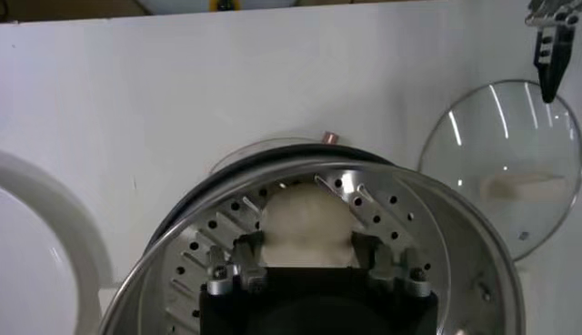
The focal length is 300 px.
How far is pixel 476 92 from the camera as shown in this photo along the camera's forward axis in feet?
1.379

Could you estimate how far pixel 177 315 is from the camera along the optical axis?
24.3 centimetres

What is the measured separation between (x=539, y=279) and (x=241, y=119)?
56.1 cm

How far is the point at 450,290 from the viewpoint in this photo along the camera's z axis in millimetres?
286

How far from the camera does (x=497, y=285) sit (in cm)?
22.6

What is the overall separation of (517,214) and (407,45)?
1.051 feet

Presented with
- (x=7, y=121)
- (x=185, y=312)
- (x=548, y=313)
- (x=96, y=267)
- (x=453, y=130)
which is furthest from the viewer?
(x=548, y=313)

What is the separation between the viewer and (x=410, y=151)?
419 mm

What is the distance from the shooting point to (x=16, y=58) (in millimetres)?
314

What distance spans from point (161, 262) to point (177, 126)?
0.596 ft

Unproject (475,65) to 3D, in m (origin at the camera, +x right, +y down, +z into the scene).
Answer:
(0.255, -0.146, 0.416)

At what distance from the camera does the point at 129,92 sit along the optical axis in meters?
0.341

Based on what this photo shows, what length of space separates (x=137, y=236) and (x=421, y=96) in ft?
1.366

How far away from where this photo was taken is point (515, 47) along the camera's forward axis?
1.384ft

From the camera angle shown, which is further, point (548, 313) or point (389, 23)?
point (548, 313)

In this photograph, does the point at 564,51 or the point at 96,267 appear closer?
the point at 564,51

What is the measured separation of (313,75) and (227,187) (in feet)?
0.813

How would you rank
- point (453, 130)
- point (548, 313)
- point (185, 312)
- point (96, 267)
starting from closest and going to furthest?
point (185, 312) → point (96, 267) → point (453, 130) → point (548, 313)

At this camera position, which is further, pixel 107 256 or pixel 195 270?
pixel 107 256

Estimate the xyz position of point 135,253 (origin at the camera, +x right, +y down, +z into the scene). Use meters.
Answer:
(-0.200, 0.107, 0.373)

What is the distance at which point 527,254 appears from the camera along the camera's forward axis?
1.596 ft

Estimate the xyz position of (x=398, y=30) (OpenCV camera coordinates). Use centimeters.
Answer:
(13.7, -18.1, 38.9)

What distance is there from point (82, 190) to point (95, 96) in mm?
112
